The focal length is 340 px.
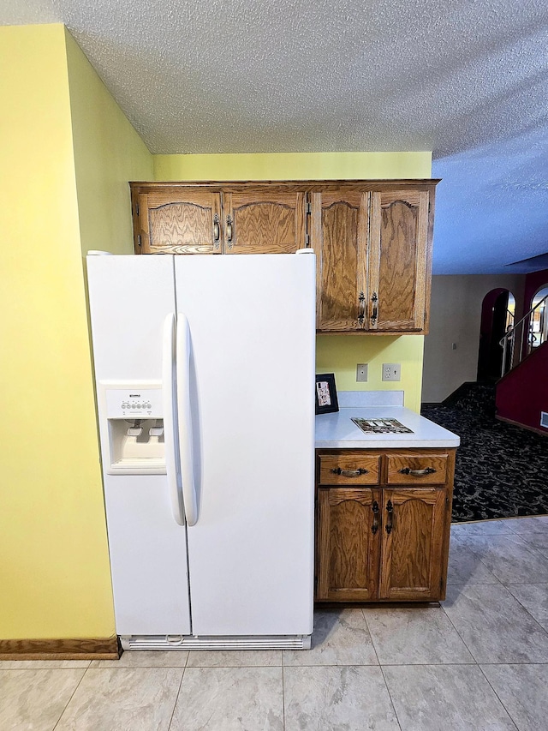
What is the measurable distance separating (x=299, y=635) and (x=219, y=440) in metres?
1.03

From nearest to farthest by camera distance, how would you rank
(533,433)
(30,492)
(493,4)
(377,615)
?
(493,4) → (30,492) → (377,615) → (533,433)

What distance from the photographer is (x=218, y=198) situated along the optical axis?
1917mm

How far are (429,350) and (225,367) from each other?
677cm

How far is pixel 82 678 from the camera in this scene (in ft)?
5.00

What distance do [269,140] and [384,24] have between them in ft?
2.89

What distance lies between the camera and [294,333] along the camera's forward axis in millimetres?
1449

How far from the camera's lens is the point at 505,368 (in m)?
6.83

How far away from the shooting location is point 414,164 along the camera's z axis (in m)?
2.16

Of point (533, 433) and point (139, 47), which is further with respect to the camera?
point (533, 433)

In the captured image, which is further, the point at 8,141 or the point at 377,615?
the point at 377,615

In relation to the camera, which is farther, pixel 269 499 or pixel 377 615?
pixel 377 615

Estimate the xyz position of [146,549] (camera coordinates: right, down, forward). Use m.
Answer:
(-0.58, 0.83, 1.55)

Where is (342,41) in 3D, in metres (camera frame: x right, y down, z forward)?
(0.27, -1.28, 1.35)

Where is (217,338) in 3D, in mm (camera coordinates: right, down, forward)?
(-240, -115, 1438)

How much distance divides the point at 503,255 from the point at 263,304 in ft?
18.1

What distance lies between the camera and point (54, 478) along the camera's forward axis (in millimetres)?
1536

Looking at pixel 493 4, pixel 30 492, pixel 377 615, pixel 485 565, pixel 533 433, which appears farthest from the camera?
pixel 533 433

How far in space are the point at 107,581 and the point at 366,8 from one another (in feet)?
8.39

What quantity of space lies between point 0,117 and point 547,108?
2510 mm

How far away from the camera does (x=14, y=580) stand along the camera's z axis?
1.59 meters

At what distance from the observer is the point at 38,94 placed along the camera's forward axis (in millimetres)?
1354

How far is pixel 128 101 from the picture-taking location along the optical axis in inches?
67.2
